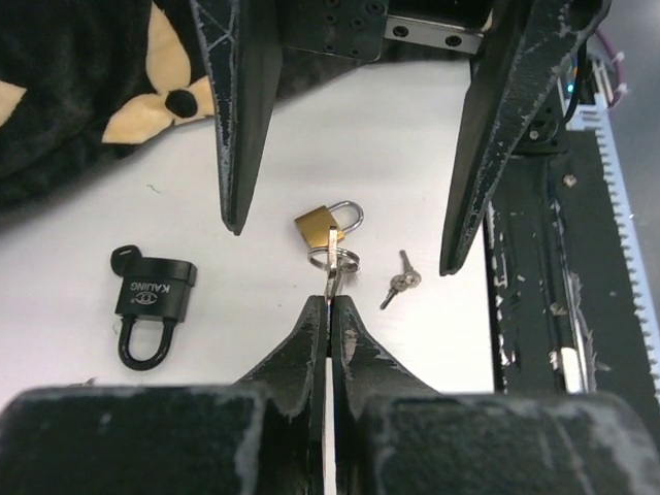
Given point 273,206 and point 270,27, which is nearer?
point 270,27

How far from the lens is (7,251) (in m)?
0.41

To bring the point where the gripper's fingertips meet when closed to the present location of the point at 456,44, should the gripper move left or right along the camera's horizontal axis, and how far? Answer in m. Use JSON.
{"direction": "right", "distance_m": 0.046}

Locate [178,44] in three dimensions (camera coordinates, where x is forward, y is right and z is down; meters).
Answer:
(0.386, -0.131, -0.175)

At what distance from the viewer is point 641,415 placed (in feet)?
1.05

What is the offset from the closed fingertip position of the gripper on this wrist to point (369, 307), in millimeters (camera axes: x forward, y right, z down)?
(221, 32, 31)

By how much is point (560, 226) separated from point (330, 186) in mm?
210

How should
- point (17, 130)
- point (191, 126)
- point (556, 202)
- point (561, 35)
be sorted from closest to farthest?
point (561, 35)
point (17, 130)
point (556, 202)
point (191, 126)

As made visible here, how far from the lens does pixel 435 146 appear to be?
17.15 inches

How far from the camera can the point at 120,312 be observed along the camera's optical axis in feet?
1.16

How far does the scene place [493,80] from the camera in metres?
0.12

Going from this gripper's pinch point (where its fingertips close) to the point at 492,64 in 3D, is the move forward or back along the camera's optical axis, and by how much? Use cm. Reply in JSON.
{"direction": "back", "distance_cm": 1.9}

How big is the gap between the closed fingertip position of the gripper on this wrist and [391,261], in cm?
24.3

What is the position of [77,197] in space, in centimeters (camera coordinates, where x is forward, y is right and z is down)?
(42.6, -24.0, -4.8)

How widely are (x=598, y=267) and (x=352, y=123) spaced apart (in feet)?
0.86

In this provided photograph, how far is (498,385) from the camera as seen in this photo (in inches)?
13.39

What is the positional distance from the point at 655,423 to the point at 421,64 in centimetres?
39.3

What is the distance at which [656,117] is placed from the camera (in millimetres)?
438

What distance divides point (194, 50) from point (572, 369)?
41.3 cm

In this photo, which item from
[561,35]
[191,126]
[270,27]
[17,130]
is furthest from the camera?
[191,126]

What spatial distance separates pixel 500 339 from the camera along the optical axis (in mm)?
353

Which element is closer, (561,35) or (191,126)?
(561,35)

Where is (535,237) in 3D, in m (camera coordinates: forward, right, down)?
(0.388, 0.181, -0.009)

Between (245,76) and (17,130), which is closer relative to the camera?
(245,76)

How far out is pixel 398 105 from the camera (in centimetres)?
46.0

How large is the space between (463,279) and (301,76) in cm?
25.2

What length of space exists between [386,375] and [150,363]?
0.31m
